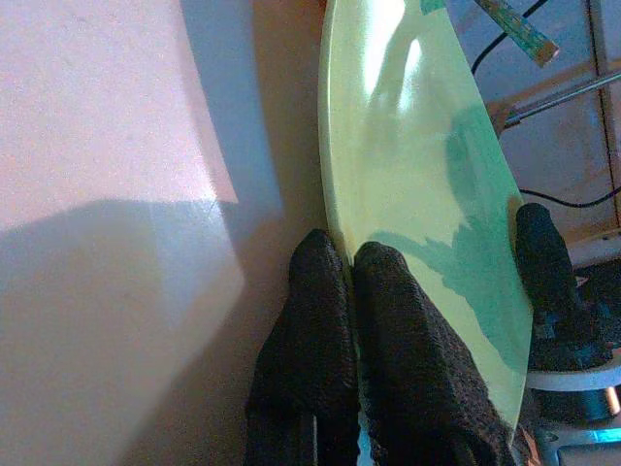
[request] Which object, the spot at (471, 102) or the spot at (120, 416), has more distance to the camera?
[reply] the spot at (471, 102)
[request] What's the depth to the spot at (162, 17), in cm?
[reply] 9.3 cm
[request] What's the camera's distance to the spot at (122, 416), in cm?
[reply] 6.2 cm
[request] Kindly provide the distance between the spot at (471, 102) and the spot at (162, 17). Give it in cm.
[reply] 17.7 cm
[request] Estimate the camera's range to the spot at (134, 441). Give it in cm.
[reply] 6.3 cm
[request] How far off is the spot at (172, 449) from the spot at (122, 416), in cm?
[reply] 1.0 cm
